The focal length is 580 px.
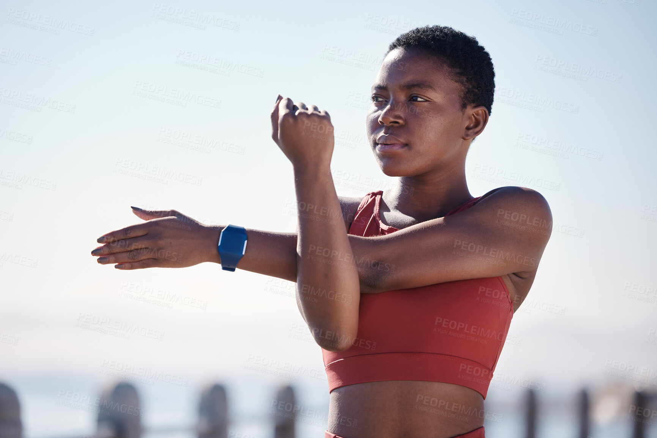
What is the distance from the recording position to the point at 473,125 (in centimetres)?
222

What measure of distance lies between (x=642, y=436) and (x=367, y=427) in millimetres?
7517

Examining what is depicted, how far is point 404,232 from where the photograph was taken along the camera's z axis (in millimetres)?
1955

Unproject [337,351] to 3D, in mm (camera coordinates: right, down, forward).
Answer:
(30, 438, 1929)

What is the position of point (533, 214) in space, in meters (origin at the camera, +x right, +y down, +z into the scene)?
(0.72, -0.02, 2.06)

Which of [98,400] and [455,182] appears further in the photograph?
[98,400]

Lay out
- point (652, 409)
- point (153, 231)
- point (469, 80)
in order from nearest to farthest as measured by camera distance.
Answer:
point (153, 231), point (469, 80), point (652, 409)

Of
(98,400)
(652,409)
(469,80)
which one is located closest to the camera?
(469,80)

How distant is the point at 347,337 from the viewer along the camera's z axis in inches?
72.9

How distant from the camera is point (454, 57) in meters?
2.14

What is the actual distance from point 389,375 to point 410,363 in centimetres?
8

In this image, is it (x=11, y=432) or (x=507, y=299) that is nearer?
(x=507, y=299)

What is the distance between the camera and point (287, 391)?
20.1 ft

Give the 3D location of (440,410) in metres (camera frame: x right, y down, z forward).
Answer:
(0.36, 0.62, 1.87)

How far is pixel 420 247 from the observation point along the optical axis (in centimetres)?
191

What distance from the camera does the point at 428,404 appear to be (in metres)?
1.86

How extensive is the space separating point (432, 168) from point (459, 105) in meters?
0.25

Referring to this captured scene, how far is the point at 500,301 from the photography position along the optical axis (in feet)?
6.64

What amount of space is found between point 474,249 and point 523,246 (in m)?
0.22

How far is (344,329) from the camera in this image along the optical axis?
1823mm

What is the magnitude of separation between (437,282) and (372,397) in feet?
1.43

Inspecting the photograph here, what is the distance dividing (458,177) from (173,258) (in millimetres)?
1128
